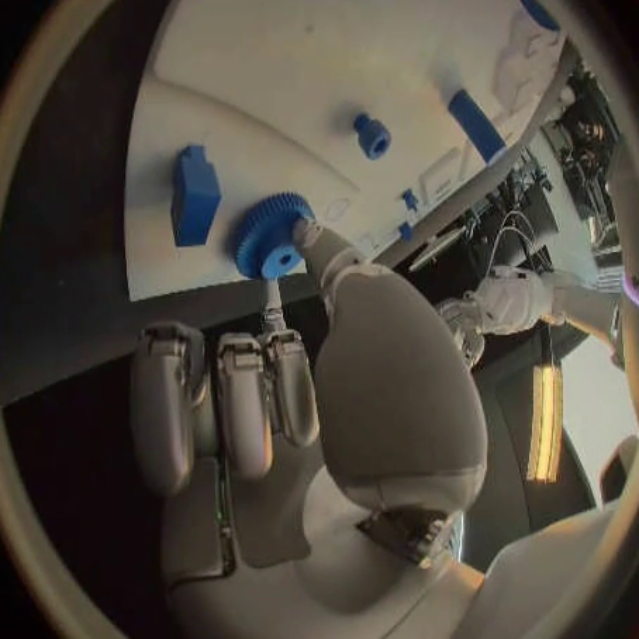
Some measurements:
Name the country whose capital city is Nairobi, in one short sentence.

Nairobi is the capital of Kenya.

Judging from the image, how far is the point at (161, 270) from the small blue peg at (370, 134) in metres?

0.145

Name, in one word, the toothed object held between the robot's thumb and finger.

Gear

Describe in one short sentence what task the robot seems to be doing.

The robot hand is gripping a toothed part over a pale surface with other parts on it.

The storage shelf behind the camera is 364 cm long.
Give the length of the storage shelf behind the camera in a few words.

364 cm

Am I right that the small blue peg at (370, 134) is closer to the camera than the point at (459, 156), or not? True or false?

True

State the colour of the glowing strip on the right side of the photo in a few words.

Warm yellow

